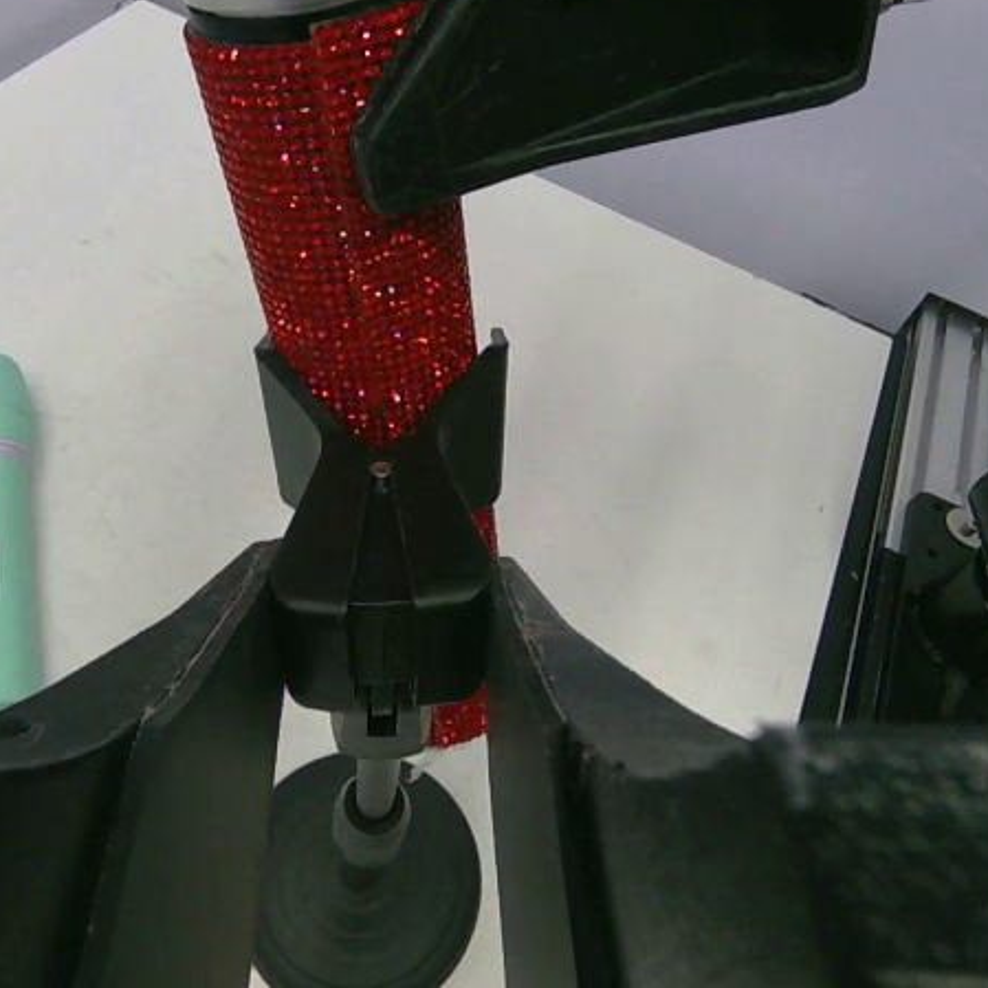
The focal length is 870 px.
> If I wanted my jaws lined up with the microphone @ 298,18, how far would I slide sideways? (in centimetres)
Left 1.2 cm
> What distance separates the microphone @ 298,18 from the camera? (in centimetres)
11.8 cm
